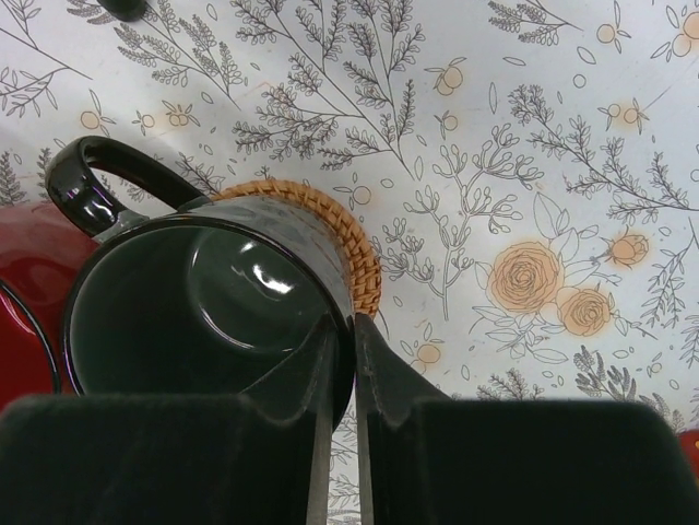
far object point (639, 54) vs point (576, 428): point (639, 54)
point (605, 361) camera depth (cm): 23.9
Euclidean distance point (605, 361) to point (185, 267) (cm): 22.8
point (154, 142) z-depth (cm): 20.5
range point (639, 54) to point (576, 428) (cm): 23.4
front-most of point (500, 306), point (185, 267): point (185, 267)
